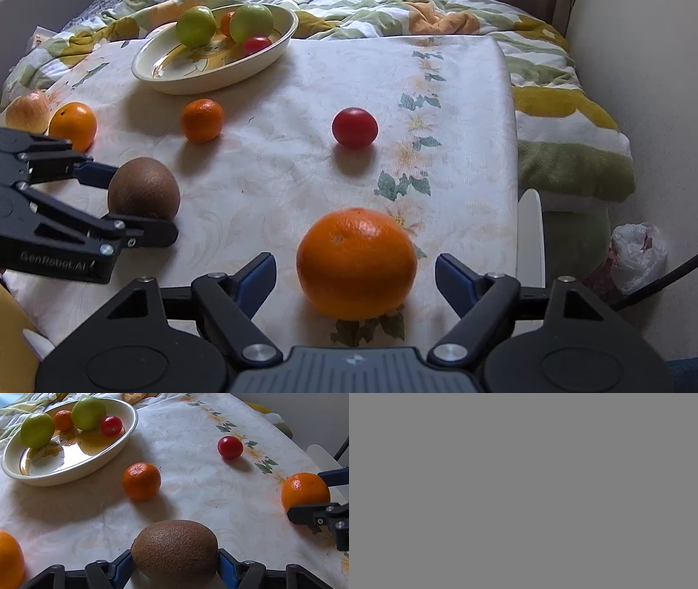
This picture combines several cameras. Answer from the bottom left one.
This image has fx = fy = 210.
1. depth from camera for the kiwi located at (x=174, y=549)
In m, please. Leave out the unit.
0.119
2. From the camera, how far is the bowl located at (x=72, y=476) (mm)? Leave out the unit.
183
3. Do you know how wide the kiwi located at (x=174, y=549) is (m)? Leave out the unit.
0.056
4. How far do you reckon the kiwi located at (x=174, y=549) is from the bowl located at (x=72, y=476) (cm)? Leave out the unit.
13.3
